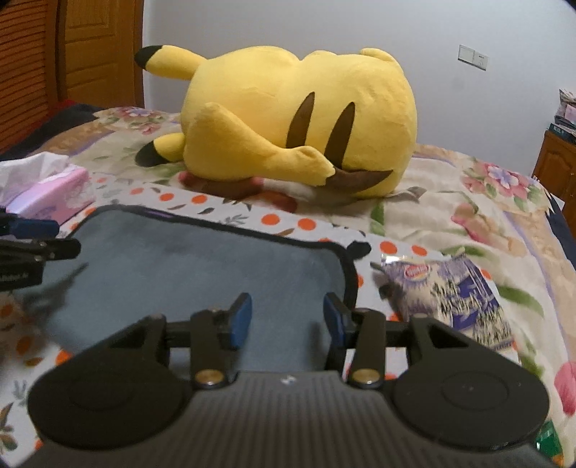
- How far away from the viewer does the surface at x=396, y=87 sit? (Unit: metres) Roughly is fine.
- 0.29 metres
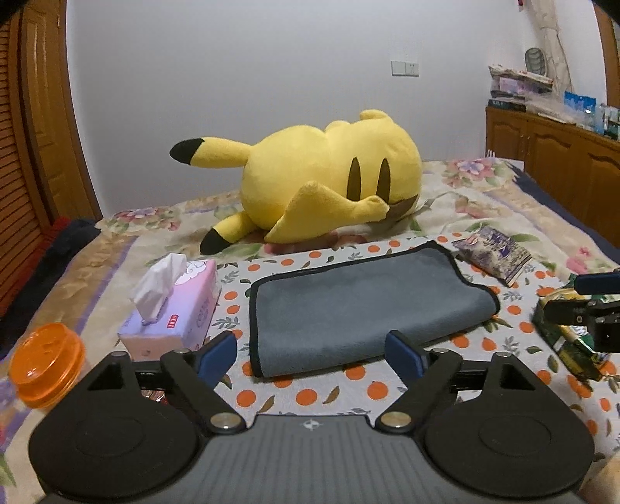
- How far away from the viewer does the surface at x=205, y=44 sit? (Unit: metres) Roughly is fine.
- 1.08 metres
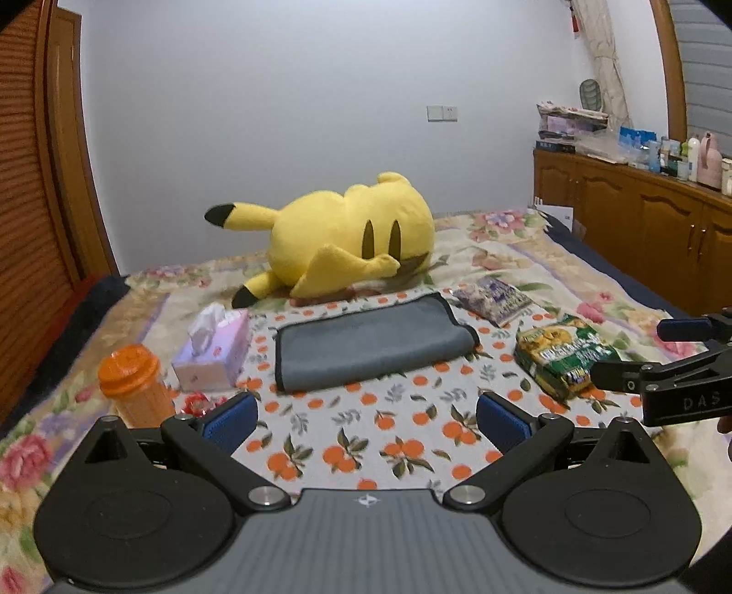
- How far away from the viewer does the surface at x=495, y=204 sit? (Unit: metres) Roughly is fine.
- 1.82 metres
